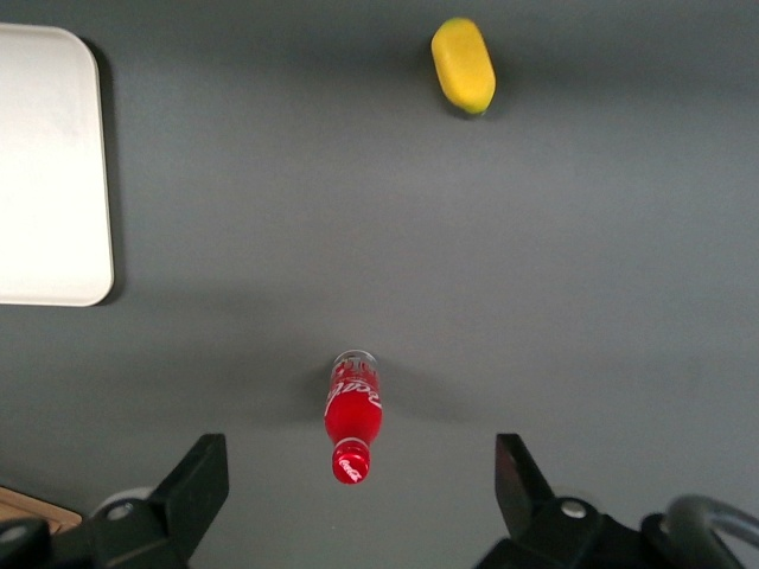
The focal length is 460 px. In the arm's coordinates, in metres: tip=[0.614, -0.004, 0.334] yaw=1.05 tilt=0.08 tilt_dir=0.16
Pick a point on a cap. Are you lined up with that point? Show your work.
Cap: pixel (351, 451)
Spot straight below the gripper: (360, 274)
Gap right in the image ~ -0.009 m
Gap up in the image ~ -0.103 m
Image right, in the arm's axes = (cos(yaw), sin(yaw)) = (cos(1.05), sin(1.05)) = (0.498, 0.867)
Image up, in the arm's axes = (-sin(yaw), cos(yaw)) = (-0.867, 0.498)
Move = gap right * image right + gap up * image up = -0.009 * (0.498, 0.867) + (-0.103) * (-0.867, 0.498) = (0.085, -0.059) m
Goal = tip + move = (0.614, -0.004) + (0.085, -0.059) = (0.699, -0.063) m
Distance to move = sqrt(0.085**2 + (-0.059)**2) = 0.103 m
Lined up (within 0.02 m)? 0.103 >= 0.02, so no
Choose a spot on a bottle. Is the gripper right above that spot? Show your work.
Bottle: pixel (354, 408)
Spot straight below the gripper: (360, 274)
Gap right in the image ~ -0.008 m
Gap up in the image ~ -0.093 m
Image right, in the arm's axes = (cos(yaw), sin(yaw)) = (cos(1.05), sin(1.05)) = (0.498, 0.867)
Image up, in the arm's axes = (-sin(yaw), cos(yaw)) = (-0.867, 0.498)
Move = gap right * image right + gap up * image up = -0.008 * (0.498, 0.867) + (-0.093) * (-0.867, 0.498) = (0.077, -0.053) m
Goal = tip + move = (0.614, -0.004) + (0.077, -0.053) = (0.691, -0.057) m
Distance to move = sqrt(0.077**2 + (-0.053)**2) = 0.093 m
Lined up (within 0.02 m)? 0.093 >= 0.02, so no
